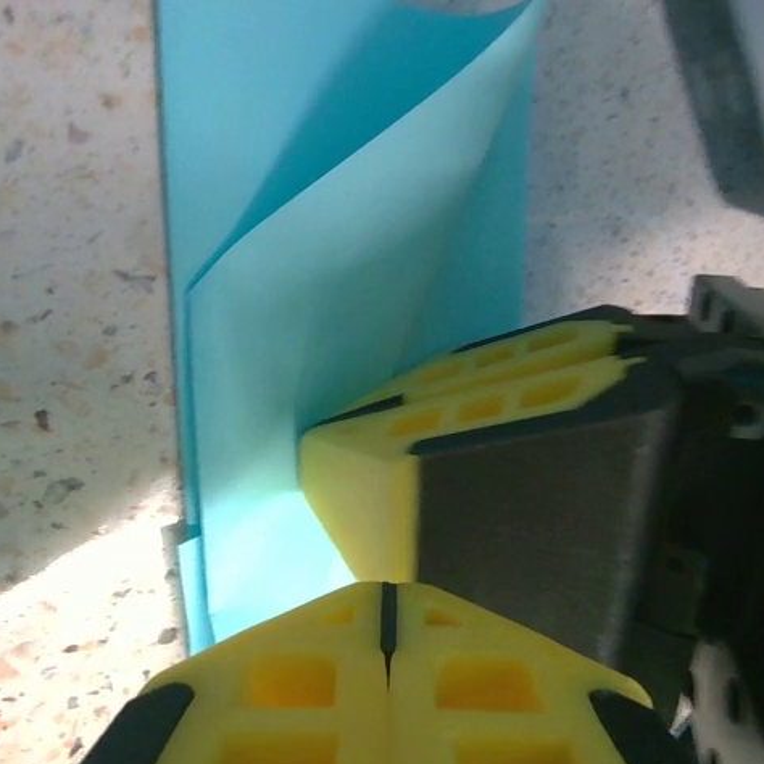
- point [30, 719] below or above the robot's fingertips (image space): below
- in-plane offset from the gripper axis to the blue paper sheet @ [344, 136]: left: 1.0 centimeters / up: 6.1 centimeters
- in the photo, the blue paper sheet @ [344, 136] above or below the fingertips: above
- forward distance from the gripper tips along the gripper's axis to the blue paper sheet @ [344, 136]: 6.2 centimeters
